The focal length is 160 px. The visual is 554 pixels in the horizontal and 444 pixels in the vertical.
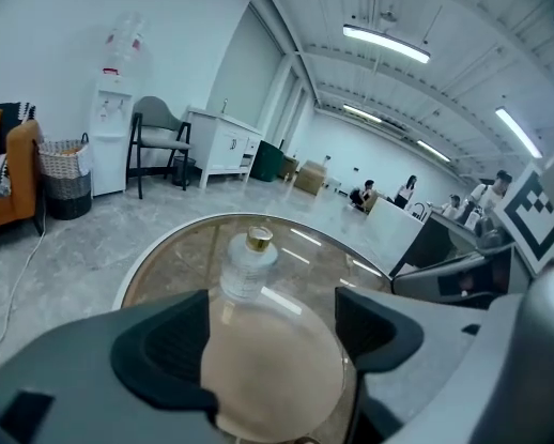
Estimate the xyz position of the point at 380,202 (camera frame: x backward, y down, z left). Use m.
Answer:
(-3.003, -0.378, -2.139)

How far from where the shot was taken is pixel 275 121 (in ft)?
11.782

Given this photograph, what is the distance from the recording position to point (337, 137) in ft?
16.058

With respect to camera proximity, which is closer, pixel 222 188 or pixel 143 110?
pixel 143 110

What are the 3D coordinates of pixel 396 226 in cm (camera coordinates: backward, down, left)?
(-205.1, 8.2, -173.6)

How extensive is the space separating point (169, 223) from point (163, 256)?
901 millimetres

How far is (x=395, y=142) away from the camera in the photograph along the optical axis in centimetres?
431.5

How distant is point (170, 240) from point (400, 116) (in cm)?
548.6

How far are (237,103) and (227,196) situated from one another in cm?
169.3

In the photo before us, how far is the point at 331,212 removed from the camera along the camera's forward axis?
9.001 feet

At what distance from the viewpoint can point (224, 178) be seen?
223.6 cm

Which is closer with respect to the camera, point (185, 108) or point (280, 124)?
point (185, 108)

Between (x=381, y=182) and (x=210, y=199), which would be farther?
(x=381, y=182)

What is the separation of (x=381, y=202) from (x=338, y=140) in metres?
3.084

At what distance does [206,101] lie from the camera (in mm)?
1492

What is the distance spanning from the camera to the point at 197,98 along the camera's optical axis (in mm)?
1370

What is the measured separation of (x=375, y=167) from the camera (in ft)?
15.620

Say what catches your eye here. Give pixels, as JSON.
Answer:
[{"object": "container", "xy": [248, 261]}, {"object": "water dispenser", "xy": [113, 135]}, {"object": "chair", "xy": [156, 135]}]
